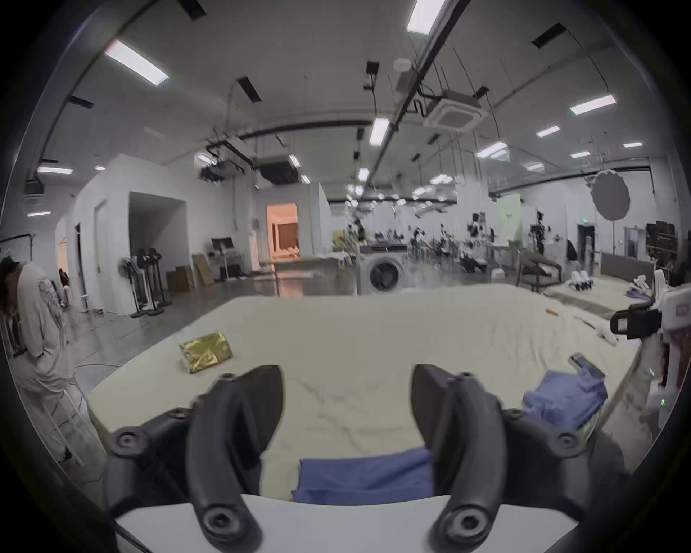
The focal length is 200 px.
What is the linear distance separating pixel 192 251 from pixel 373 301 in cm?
541.6

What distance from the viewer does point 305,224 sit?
6.989 m

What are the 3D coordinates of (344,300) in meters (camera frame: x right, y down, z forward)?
(-0.010, 0.134, 1.169)

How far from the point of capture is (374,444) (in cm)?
27.5

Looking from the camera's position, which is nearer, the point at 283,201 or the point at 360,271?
the point at 360,271

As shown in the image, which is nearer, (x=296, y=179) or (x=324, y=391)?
(x=324, y=391)

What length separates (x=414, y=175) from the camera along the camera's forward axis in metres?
8.782

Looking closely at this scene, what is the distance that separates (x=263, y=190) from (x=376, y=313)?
7.285 meters

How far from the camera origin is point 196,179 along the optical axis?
4.306 metres

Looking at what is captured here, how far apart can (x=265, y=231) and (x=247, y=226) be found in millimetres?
802

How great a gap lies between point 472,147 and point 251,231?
8.891m

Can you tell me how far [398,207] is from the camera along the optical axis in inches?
336.67

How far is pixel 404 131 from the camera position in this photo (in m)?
6.602

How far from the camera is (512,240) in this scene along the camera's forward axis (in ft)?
14.092

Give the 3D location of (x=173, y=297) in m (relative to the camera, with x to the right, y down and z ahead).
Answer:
(-3.907, 0.470, 3.529)

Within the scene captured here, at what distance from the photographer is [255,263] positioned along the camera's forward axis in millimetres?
6551

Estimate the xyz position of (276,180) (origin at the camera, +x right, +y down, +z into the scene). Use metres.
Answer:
(-2.334, -3.260, 6.159)

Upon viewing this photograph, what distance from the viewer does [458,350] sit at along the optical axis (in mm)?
544

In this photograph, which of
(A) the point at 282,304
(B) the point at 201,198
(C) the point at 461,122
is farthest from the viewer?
(B) the point at 201,198

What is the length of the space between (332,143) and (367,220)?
12.366 feet

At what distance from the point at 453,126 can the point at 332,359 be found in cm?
477.8

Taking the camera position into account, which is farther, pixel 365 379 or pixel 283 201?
pixel 283 201

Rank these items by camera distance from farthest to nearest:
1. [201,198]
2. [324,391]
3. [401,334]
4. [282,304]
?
[201,198] → [282,304] → [401,334] → [324,391]
